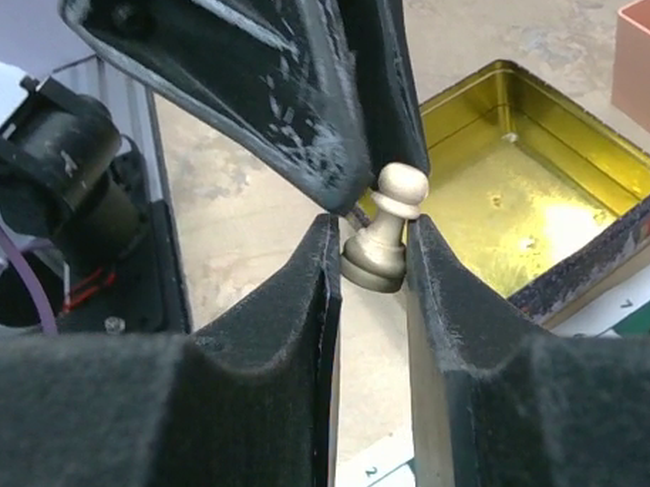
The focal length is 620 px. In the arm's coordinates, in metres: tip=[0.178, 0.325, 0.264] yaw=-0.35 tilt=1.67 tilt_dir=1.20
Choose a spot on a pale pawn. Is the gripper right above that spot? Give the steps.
Pale pawn: pixel (371, 265)
Where the gripper would land: (374, 225)
Gap right in the image ~ 0.001 m
Gap up in the image ~ -0.018 m
Image right, in the arm's axes = (cos(yaw), sin(yaw)) = (cos(-0.35), sin(-0.35)) = (0.939, -0.343)
Image up, in the arm's axes = (-sin(yaw), cos(yaw)) = (0.343, 0.939)
Move = gap right * image right + gap up * image up = 0.001 * (0.939, -0.343) + (-0.018) * (0.343, 0.939) = (-0.005, -0.017) m
Target = tip + move = (0.178, 0.325) + (-0.005, -0.017) = (0.173, 0.308) m
Distance to move = sqrt((-0.005)**2 + (-0.017)**2) = 0.018 m
Lined up (within 0.02 m)? 0.018 < 0.02, so yes
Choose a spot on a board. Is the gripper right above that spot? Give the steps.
Board: pixel (623, 312)
Where the gripper would land: (374, 225)
Gap right in the image ~ 0.101 m
Gap up in the image ~ 0.107 m (as if seen from straight overhead; perspective puts the point's pixel below the landing spot)
Image right, in the arm's axes = (cos(yaw), sin(yaw)) = (cos(-0.35), sin(-0.35)) = (0.939, -0.343)
Image up, in the arm's axes = (-sin(yaw), cos(yaw)) = (0.343, 0.939)
Move = gap right * image right + gap up * image up = 0.101 * (0.939, -0.343) + 0.107 * (0.343, 0.939) = (0.132, 0.066) m
Target = tip + move = (0.178, 0.325) + (0.132, 0.066) = (0.310, 0.391) m
Distance to move = sqrt(0.132**2 + 0.066**2) = 0.148 m
Lined up (within 0.02 m)? 0.148 >= 0.02, so no
